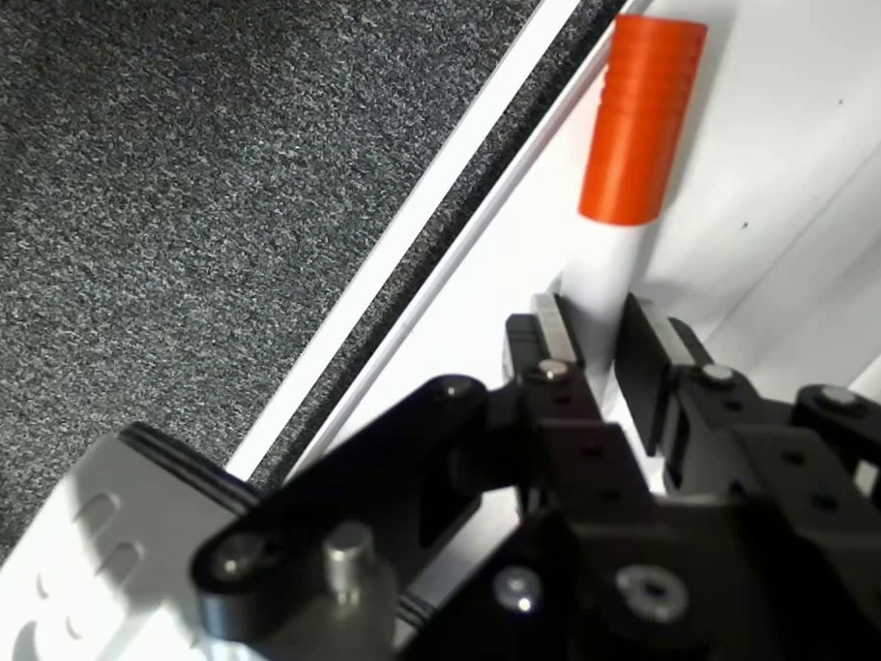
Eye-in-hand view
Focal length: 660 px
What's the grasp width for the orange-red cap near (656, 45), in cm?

1.9 cm.

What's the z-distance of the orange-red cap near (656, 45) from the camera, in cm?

14.0 cm.

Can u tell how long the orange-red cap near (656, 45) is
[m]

0.044 m.

